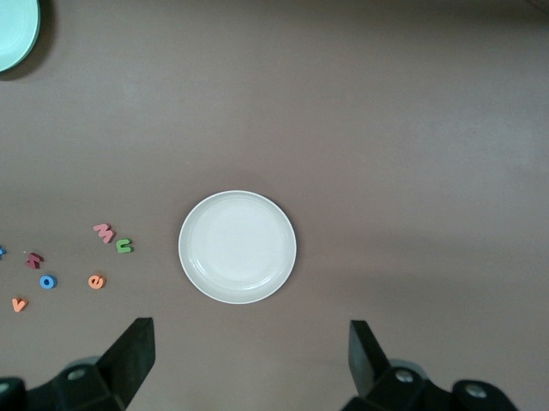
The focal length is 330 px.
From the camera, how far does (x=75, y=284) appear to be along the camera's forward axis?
1.980 feet

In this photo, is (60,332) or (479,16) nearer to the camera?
(479,16)

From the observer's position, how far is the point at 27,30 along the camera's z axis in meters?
0.525

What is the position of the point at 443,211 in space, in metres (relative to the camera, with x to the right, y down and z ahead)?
(0.288, 0.007, 0.569)

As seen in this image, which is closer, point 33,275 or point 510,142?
point 510,142

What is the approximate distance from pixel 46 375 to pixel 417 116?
2.724 feet

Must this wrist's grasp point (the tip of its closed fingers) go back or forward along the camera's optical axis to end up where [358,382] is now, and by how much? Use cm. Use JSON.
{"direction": "back", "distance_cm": 3.4}

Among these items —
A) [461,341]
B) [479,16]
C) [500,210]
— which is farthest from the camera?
[461,341]

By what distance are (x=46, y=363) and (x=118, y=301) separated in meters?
0.197

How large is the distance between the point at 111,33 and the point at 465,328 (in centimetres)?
79.6

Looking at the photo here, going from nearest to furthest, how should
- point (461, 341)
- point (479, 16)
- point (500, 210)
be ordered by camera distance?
point (479, 16), point (500, 210), point (461, 341)

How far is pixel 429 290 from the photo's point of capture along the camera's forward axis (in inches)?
23.24

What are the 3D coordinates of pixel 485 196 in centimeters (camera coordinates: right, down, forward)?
(35.6, -1.8, 56.3)

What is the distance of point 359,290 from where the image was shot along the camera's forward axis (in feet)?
1.946

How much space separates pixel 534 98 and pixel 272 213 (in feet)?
1.541

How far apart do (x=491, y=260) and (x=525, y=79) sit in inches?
12.10

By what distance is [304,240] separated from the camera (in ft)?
1.906

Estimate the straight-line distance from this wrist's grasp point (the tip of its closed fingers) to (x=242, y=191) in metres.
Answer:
0.396

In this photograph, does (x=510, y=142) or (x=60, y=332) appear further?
(x=60, y=332)

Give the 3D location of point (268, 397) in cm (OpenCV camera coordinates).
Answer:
(-1.7, 36.6, 63.1)

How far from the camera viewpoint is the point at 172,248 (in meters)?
0.589

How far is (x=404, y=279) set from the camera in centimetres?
58.8

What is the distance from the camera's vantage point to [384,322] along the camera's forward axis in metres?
0.601

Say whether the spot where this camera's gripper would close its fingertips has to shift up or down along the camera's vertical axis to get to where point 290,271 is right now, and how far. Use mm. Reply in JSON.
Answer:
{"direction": "down", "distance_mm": 52}

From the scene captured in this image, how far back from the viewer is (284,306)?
1.971 ft

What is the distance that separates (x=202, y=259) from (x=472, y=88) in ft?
1.750

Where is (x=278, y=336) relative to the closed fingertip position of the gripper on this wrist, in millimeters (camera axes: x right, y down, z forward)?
(14, 179, 447)
